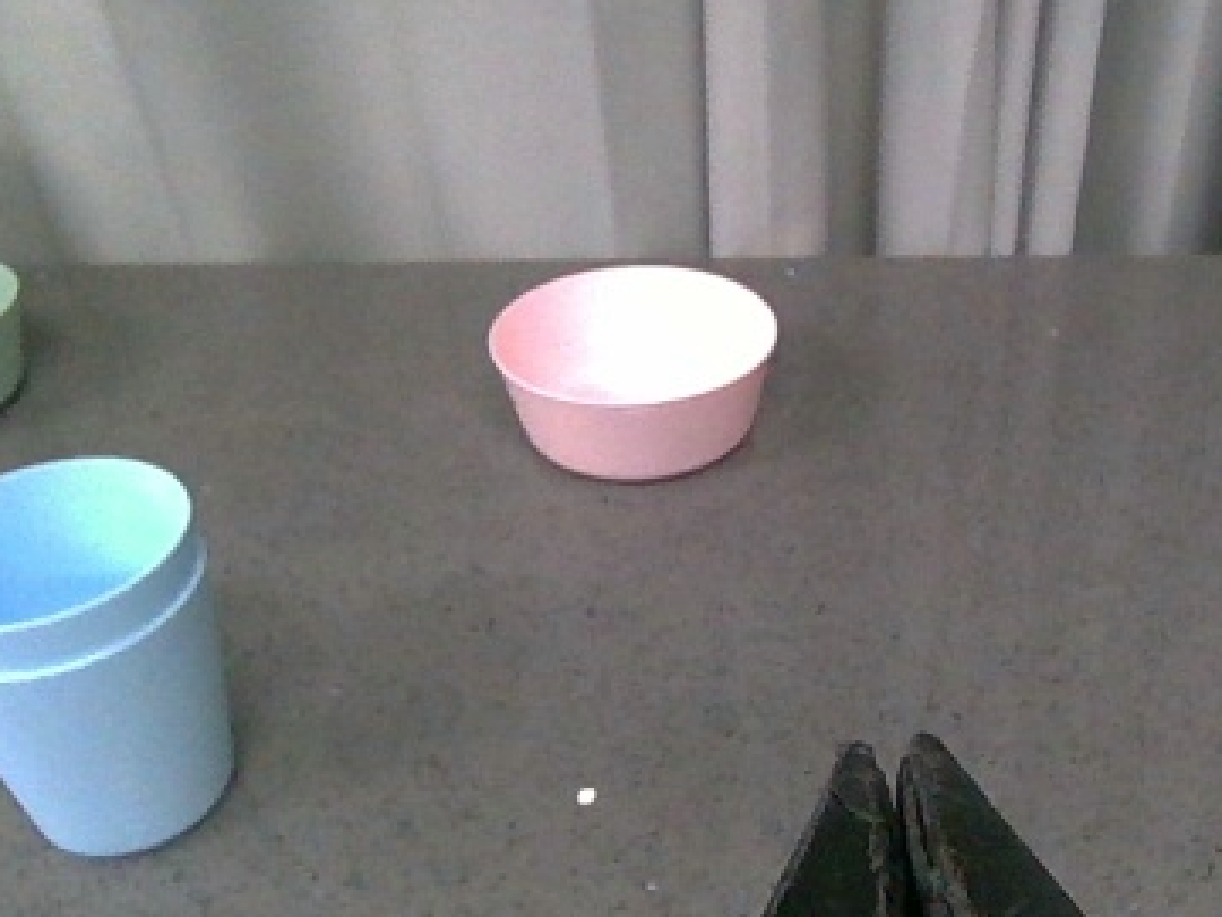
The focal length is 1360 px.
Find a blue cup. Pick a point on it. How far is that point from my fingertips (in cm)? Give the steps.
Where the fingertips would meet: at (884, 774), depth ≈ 10.0 cm
Blue cup: at (79, 640), depth ≈ 34.6 cm
Ahead = object depth − fingertip depth = 34.6 − 10.0 = 24.6 cm
Right of the fingertips ≈ -18.8 cm
Down from the fingertips ≈ 2.1 cm
Distance = √(ahead² + right² + down²) = √(24.6² + (-18.8)² + 2.1²) = 31.0 cm
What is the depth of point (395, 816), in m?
0.405
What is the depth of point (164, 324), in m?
0.669
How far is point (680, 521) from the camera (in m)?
0.532
